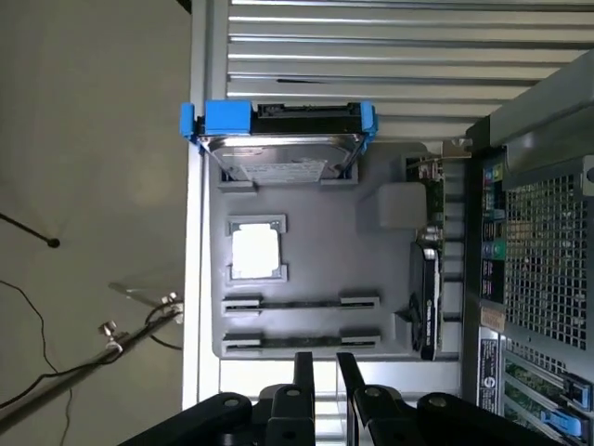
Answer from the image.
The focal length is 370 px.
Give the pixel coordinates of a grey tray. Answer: [390, 280]
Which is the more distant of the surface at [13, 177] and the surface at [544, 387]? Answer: That would be the surface at [13, 177].
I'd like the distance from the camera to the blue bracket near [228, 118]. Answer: Its depth is about 20.7cm.
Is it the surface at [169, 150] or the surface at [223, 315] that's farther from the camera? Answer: It would be the surface at [169, 150].
